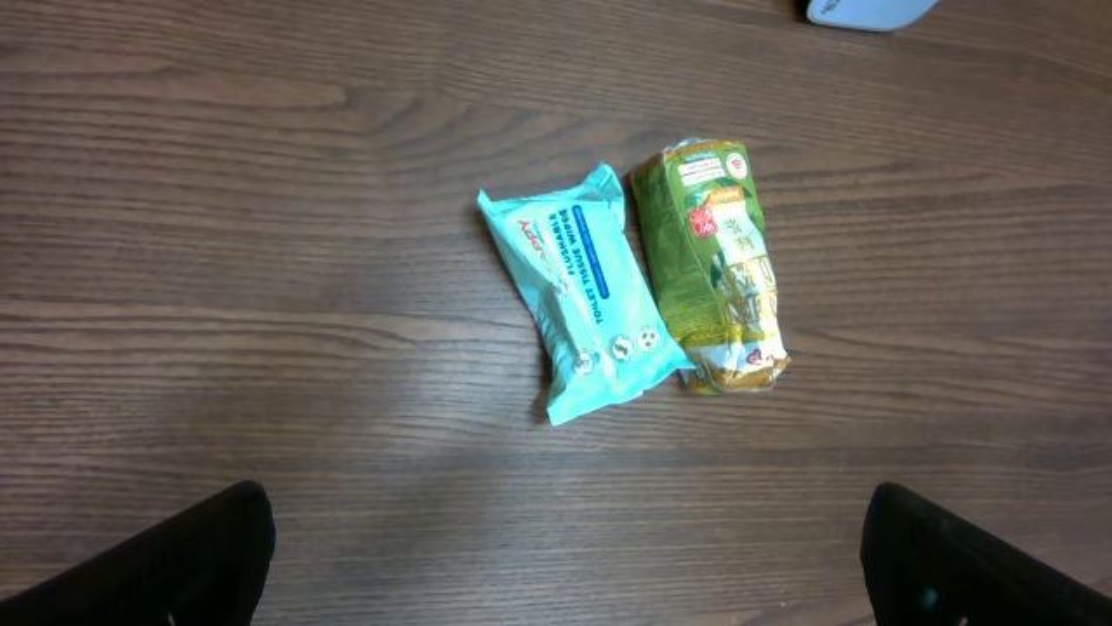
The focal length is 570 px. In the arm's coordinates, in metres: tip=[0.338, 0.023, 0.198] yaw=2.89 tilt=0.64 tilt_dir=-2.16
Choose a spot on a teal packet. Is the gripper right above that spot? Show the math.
Teal packet: pixel (558, 228)
Going straight down, the gripper lands at: (458, 435)
Error right in the picture: about 0.043 m
Error up in the picture: about 0.104 m
Picture right, in the arm's axes = (cos(yaw), sin(yaw)) = (cos(2.89), sin(2.89)) = (-0.969, 0.249)
Picture up, in the arm's axes = (-sin(yaw), cos(yaw)) = (-0.249, -0.969)
Move = error right * picture right + error up * picture up = 0.043 * (-0.969, 0.249) + 0.104 * (-0.249, -0.969) = (-0.068, -0.090) m
New position = tip + move = (0.338, 0.023) + (-0.068, -0.090) = (0.270, -0.067) m
Length of the move = sqrt((-0.068)^2 + (-0.090)^2) = 0.113 m
Lined up (within 0.02 m)? 0.113 >= 0.02, so no
